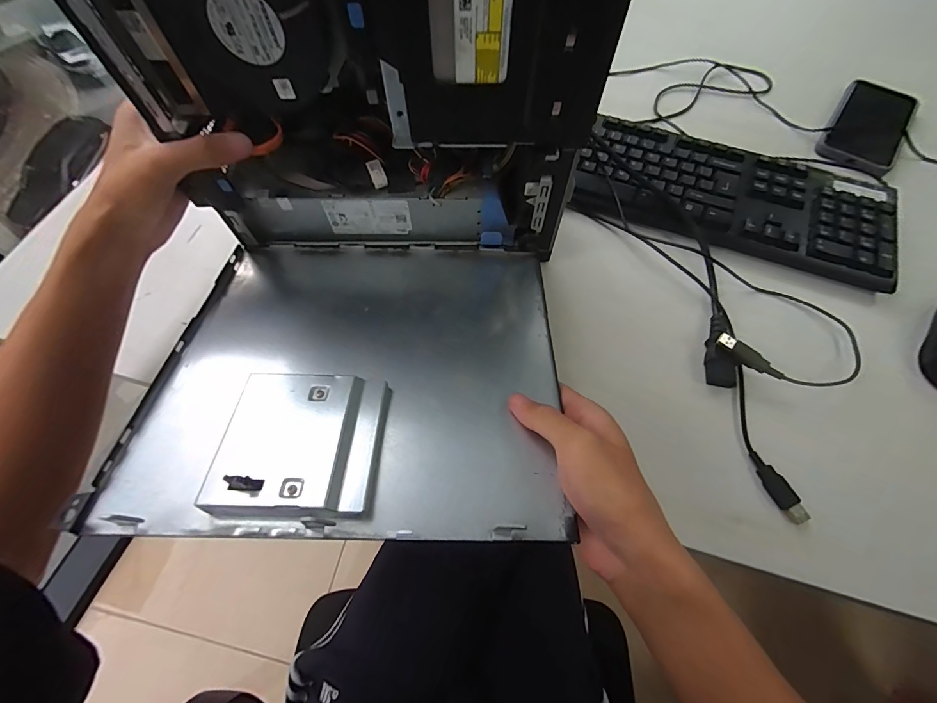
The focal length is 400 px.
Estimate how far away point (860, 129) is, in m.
0.48
